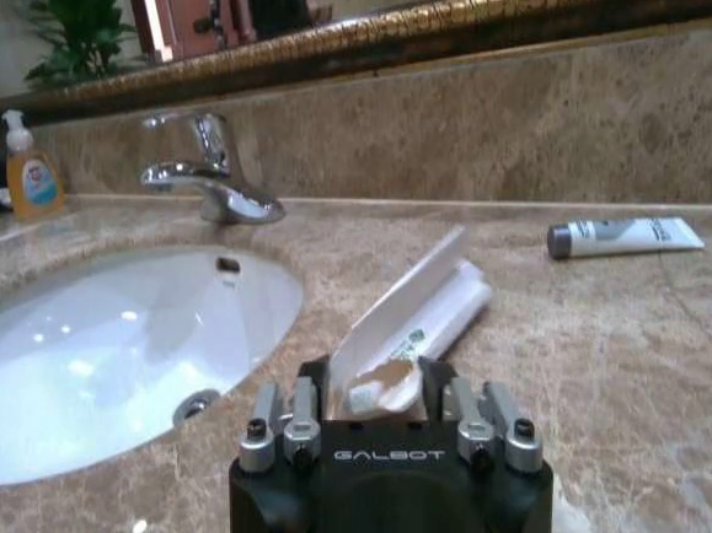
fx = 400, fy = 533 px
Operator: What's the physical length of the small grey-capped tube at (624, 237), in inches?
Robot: Best guess, 4.6 in.
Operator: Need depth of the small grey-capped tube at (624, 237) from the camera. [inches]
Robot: Roughly 13.0 in.
